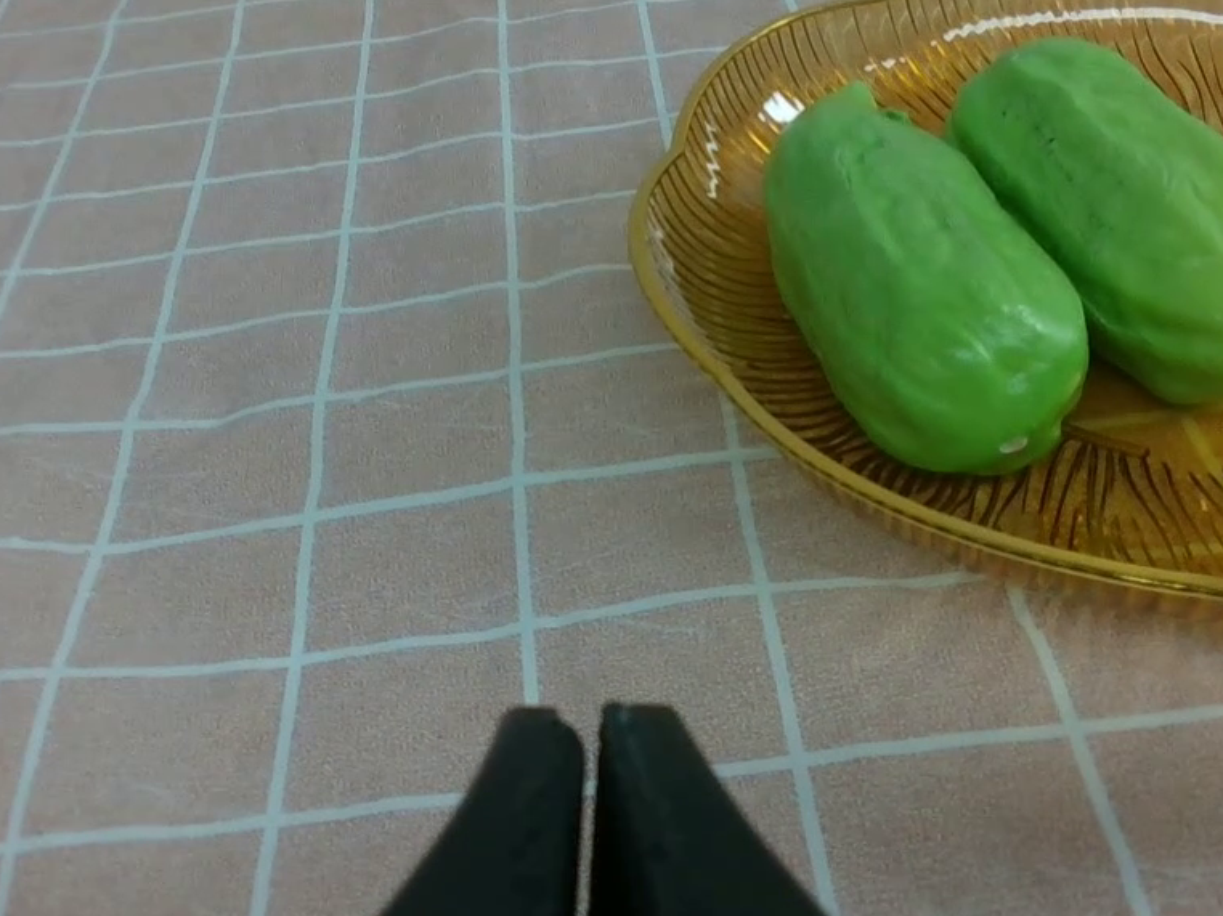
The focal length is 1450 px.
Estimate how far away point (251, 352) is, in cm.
37.4
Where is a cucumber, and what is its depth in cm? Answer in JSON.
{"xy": [928, 299], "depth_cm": 28.9}
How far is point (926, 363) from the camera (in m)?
0.29
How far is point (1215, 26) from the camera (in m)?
0.39
